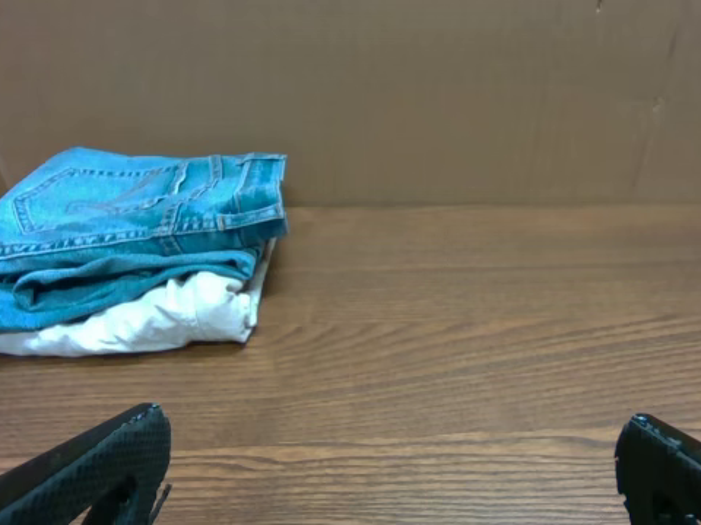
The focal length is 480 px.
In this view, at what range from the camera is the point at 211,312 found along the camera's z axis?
0.363m

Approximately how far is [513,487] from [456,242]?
12.01 inches

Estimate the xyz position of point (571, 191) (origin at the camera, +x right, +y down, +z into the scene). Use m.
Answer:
(0.296, -0.095, 0.607)

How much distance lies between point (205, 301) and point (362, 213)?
282mm

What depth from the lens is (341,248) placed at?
52.5 cm

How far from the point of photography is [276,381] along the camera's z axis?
34.9 cm

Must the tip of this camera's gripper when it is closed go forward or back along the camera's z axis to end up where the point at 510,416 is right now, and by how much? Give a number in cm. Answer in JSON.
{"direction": "forward", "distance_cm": 21.3}

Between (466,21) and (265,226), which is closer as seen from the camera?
(265,226)

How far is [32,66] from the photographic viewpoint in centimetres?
55.9

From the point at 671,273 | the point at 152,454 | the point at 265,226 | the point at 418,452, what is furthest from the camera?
the point at 671,273

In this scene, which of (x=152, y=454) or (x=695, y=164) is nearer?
(x=152, y=454)

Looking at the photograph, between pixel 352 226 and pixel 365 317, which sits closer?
pixel 365 317

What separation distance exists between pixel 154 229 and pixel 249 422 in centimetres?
17.4

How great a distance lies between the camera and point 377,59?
21.05 inches

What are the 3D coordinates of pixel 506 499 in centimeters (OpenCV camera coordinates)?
(8.8, 13.4, 25.8)

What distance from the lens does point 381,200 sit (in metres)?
0.624

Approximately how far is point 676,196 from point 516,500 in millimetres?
544

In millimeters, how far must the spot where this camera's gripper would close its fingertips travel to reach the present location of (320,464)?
212

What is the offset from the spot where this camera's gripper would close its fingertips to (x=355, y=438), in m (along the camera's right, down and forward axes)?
(-0.005, 0.077, 0.206)

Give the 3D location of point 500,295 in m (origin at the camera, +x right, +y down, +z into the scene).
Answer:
(0.141, 0.031, 0.433)

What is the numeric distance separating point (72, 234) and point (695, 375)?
1.611 ft

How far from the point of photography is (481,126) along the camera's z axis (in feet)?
1.862

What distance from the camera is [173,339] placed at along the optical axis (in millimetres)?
372

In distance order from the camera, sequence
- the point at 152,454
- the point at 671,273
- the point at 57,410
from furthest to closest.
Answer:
the point at 671,273 → the point at 57,410 → the point at 152,454

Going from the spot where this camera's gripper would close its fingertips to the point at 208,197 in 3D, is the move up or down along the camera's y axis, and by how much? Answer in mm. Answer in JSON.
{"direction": "up", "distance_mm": 90}

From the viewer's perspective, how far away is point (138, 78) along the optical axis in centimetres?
55.9

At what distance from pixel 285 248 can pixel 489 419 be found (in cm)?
30.0
